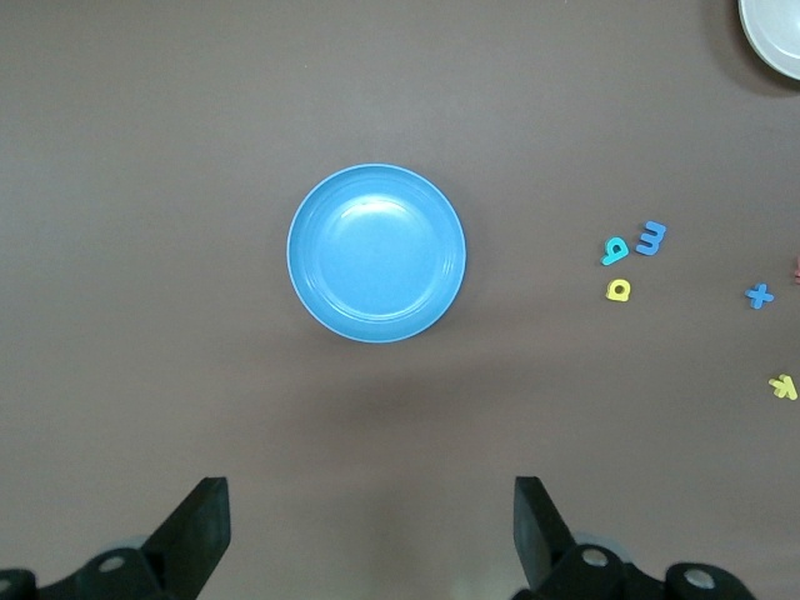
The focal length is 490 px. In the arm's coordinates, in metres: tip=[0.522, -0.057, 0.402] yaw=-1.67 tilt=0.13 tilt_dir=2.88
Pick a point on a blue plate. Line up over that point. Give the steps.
Blue plate: pixel (376, 249)
Where the gripper would land: (402, 283)
Gap right in the image ≈ -0.028 m
Gap up in the image ≈ 0.039 m
Image right, in the arm's axes = (cos(yaw), sin(yaw)) = (cos(-1.67), sin(-1.67)) = (-0.099, -0.995)
Image up, in the arm's axes = (-sin(yaw), cos(yaw)) = (0.995, -0.099)
Move = gap right × image right + gap up × image up = -0.028 × (-0.099, -0.995) + 0.039 × (0.995, -0.099) = (0.042, 0.024) m
New position = tip + move = (0.522, -0.057) + (0.042, 0.024) = (0.564, -0.033) m
Distance to move = √(0.042² + 0.024²) = 0.048 m
Lined up already (within 0.02 m)? 0.048 ≥ 0.02, so no
